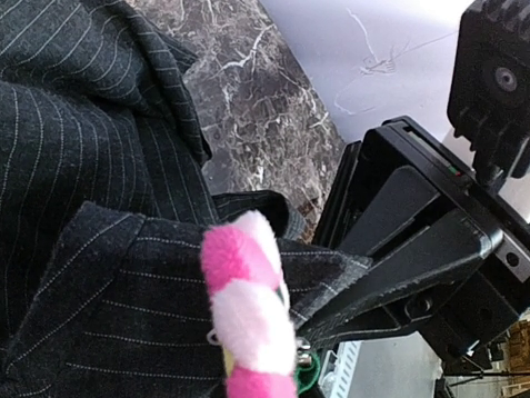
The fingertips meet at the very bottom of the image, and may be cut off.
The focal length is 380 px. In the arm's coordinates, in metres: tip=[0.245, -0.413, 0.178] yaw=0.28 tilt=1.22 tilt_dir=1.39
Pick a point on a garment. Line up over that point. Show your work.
Garment: pixel (59, 208)
Going straight down, the gripper lands at: (46, 367)
Gap right in the image ≈ -0.034 m, after correcting for the viewing angle (in raw pixels, the point is right of the landing spot)
Gap up in the image ≈ 0.065 m
Image right, in the arm's axes = (cos(yaw), sin(yaw)) = (cos(0.28), sin(0.28)) = (0.961, 0.276)
Image up, in the arm's axes = (-sin(yaw), cos(yaw)) = (-0.276, 0.961)
Move = gap right * image right + gap up * image up = -0.034 * (0.961, 0.276) + 0.065 * (-0.276, 0.961) = (-0.051, 0.053) m
Goal = tip + move = (0.245, -0.413) + (-0.051, 0.053) = (0.194, -0.360) m
Distance to move = sqrt((-0.051)^2 + 0.053^2) = 0.074 m
Lined up before moving (within 0.02 m)? 0.074 >= 0.02, so no
